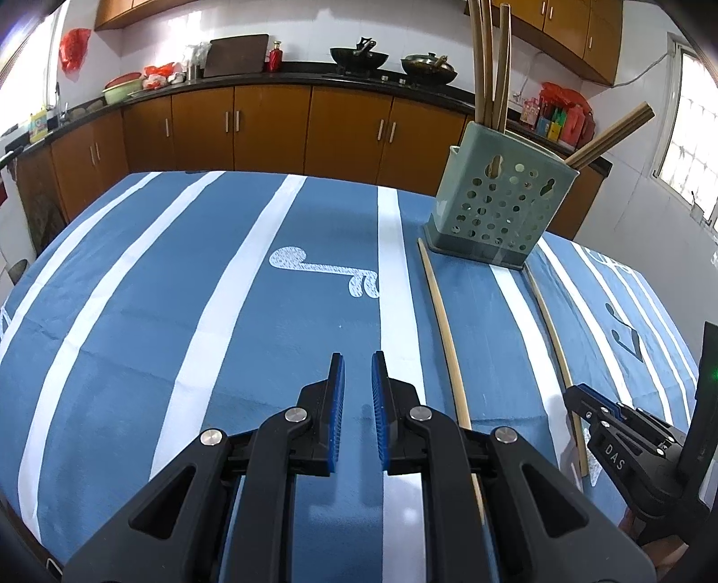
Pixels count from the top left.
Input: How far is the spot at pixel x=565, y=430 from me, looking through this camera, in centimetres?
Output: about 15.4 cm
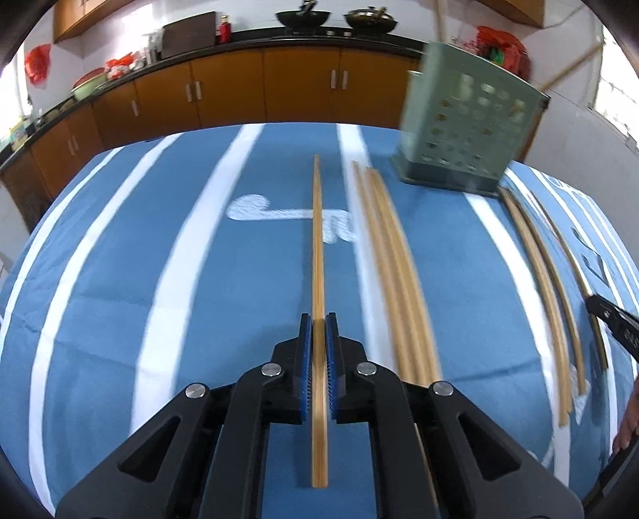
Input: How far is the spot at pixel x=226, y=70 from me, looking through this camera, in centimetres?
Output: about 91.2 cm
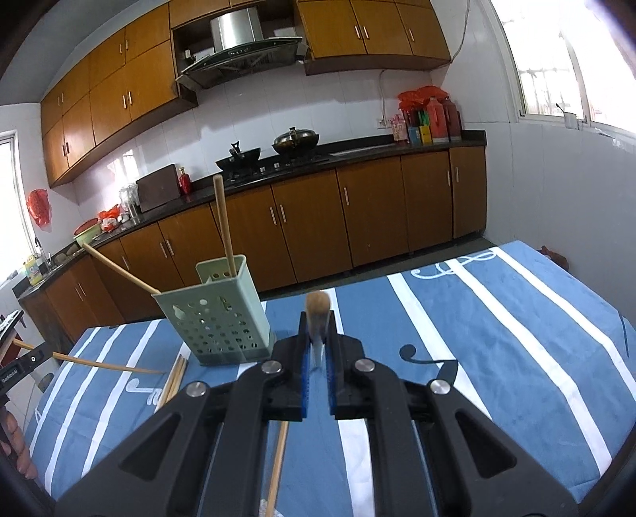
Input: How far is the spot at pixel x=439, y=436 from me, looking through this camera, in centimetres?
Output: about 4.9 cm
